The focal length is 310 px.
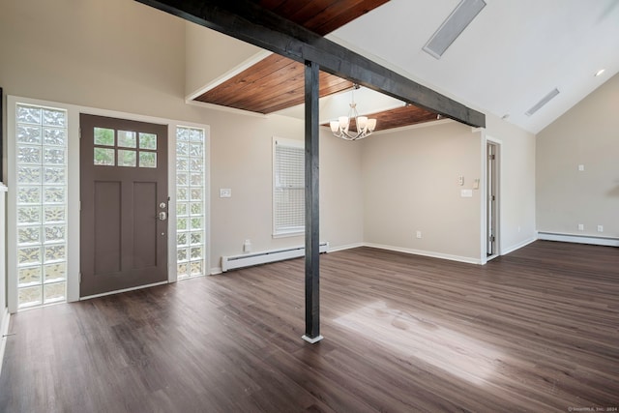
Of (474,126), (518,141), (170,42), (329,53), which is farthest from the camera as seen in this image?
(518,141)

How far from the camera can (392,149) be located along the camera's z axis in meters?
6.51

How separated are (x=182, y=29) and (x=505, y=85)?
491cm

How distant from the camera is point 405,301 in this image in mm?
3502

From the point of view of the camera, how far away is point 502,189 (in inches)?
231

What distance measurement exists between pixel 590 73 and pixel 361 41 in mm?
6030

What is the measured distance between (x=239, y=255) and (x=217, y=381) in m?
3.01

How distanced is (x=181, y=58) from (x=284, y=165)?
7.53 ft

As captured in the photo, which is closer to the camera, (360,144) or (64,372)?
(64,372)

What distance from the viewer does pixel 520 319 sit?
2.99m

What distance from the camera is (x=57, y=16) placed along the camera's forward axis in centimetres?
341

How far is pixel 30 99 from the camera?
3.25m

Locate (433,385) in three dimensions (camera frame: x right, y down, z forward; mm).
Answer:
(791, 1139, 1976)

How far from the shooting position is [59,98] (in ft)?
11.2

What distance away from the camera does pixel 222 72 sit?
11.3 feet

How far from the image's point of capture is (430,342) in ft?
8.31

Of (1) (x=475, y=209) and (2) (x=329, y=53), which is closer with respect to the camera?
(2) (x=329, y=53)

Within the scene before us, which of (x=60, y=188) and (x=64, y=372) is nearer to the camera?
(x=64, y=372)

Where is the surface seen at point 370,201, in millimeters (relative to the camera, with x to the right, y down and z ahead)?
(1373, -108, 6941)

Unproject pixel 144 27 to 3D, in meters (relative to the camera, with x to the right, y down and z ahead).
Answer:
(-2.15, -2.33, 4.04)

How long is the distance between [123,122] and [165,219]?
4.34 feet

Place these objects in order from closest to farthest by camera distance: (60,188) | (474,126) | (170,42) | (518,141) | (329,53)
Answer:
(329,53)
(60,188)
(170,42)
(474,126)
(518,141)

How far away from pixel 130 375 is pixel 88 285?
6.85 feet
